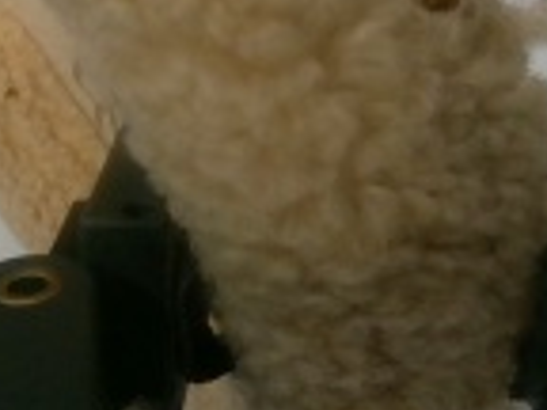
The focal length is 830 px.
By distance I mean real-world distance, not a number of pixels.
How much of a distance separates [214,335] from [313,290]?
13 millimetres

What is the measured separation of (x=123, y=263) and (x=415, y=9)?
0.035 meters

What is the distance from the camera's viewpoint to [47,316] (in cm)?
7.0

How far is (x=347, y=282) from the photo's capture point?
0.248 feet

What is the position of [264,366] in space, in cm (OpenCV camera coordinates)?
(-0.1, 1.5, 8.1)

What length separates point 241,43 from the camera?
6.9cm

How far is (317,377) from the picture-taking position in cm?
8.1

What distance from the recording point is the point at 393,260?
7.5cm

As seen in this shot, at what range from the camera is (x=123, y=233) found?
0.077m

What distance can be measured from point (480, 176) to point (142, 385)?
0.038m

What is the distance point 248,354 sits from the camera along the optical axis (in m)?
0.082

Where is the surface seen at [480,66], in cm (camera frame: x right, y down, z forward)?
(1.8, -1.2, 7.2)

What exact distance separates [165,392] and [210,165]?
0.024 metres

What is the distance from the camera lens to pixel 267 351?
8.0 cm

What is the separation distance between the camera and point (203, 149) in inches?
2.86

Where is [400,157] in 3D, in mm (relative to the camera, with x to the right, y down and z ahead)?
(11, -4, 72)
